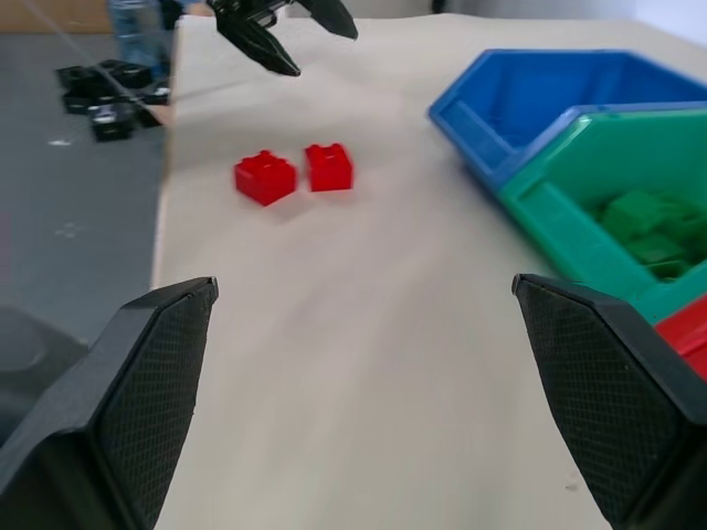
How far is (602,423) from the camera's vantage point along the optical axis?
7.0 cm

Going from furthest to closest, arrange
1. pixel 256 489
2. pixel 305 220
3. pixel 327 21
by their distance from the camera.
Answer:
pixel 327 21
pixel 305 220
pixel 256 489

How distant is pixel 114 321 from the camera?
71mm

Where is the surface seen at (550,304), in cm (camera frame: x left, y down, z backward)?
(-4.2, 0.9, -8.6)

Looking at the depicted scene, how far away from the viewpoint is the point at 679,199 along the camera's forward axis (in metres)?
0.278

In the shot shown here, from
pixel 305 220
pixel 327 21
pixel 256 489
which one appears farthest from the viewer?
pixel 327 21

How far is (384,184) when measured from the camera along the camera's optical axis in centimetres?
32.0

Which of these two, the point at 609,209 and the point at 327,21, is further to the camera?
the point at 327,21

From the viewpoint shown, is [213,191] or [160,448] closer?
[160,448]

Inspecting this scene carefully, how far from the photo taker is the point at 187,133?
363 millimetres

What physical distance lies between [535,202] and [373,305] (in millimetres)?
113

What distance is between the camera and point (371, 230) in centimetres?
27.9

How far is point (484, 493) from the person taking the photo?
0.524ft

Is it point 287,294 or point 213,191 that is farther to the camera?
point 213,191

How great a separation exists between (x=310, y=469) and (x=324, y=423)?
2.0 cm

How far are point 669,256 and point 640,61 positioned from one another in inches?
7.53

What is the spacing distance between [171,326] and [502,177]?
0.242m

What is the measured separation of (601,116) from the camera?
245 millimetres

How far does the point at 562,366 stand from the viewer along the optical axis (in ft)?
0.267

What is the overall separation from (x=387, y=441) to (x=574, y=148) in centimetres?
19.6

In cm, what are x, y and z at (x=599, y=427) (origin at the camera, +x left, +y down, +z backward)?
(-4.2, 2.8, -7.1)

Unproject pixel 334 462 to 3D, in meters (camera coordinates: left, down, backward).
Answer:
(0.003, 0.078, -0.168)

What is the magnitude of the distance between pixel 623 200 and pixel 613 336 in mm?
238
